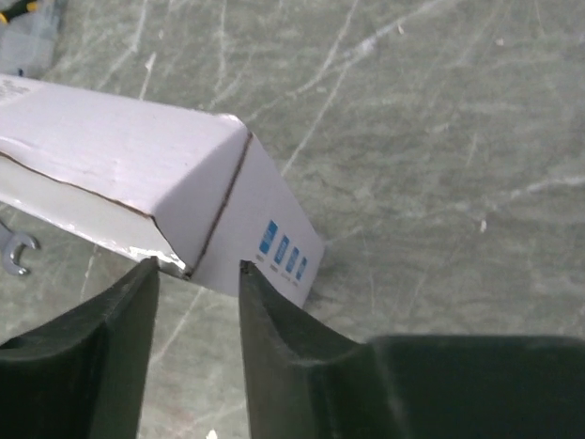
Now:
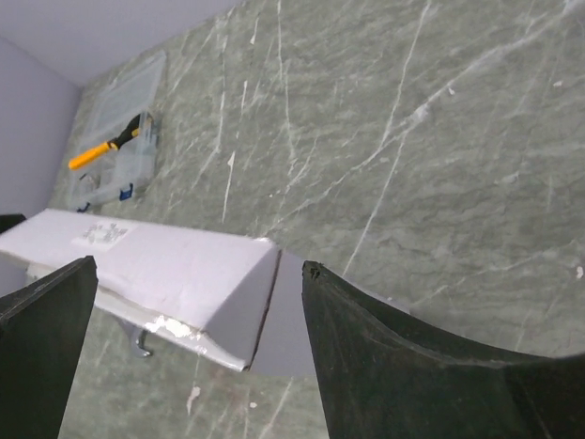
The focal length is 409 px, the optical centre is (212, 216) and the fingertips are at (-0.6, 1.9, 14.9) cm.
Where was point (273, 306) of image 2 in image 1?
[231, 203]
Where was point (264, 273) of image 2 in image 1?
[229, 157]
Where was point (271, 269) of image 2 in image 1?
[237, 155]
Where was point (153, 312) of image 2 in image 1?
[69, 186]
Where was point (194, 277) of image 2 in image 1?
[134, 150]
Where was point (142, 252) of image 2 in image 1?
[52, 115]
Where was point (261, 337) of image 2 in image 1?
[211, 239]
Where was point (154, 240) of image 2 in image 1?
[71, 103]
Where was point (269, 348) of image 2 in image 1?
[218, 253]
